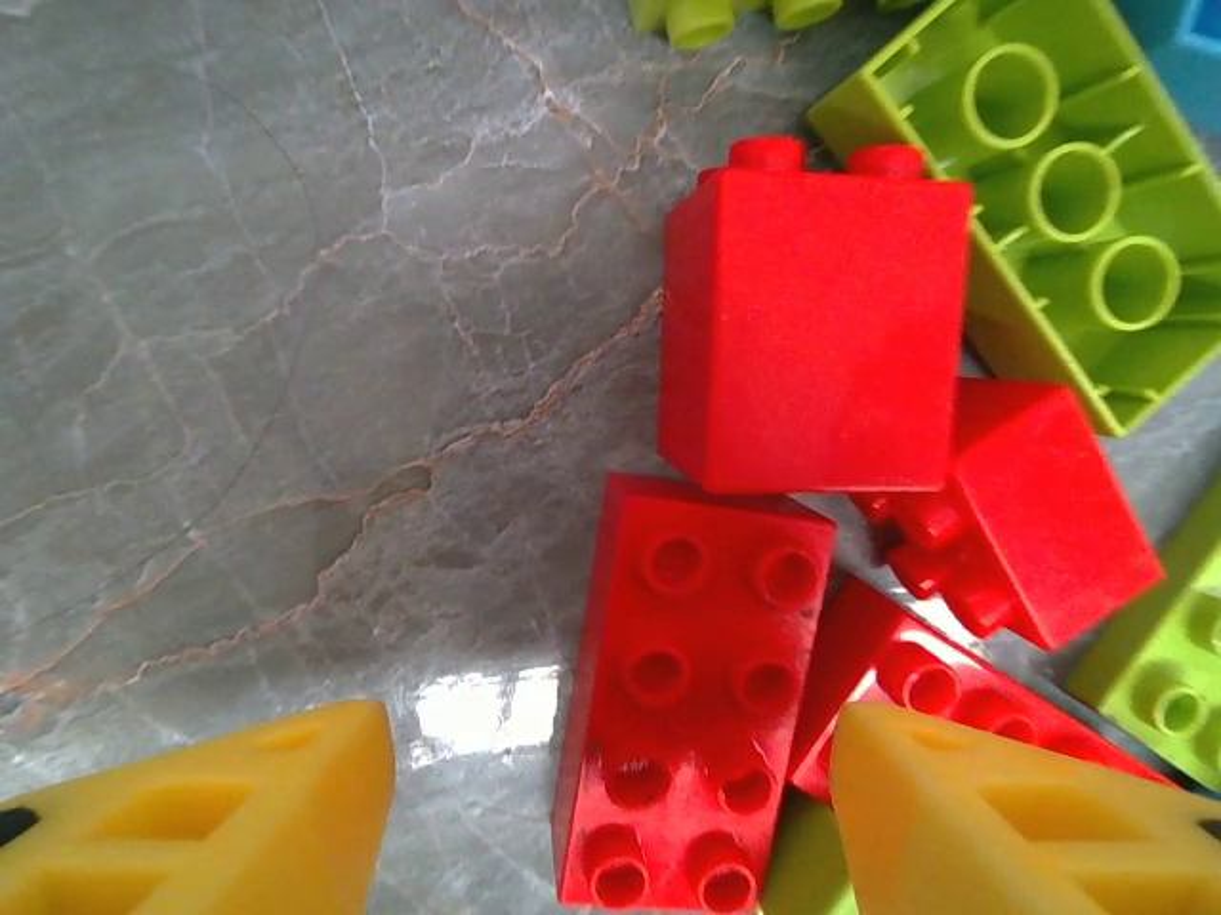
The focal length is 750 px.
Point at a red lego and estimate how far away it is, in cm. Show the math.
Pixel: (811, 284)
Opposite edges: (798, 490), (822, 175)
Span in pixels = sqrt((822 - 798)^2 + (490 - 175)^2) = 316 px
Real span: about 3.8 cm
Distance = focal length * real span / span in pixels = 750 * 3.8 / 316 = 9.0 cm
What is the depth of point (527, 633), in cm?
12.4
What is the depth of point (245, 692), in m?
0.12
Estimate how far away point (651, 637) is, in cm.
10.6
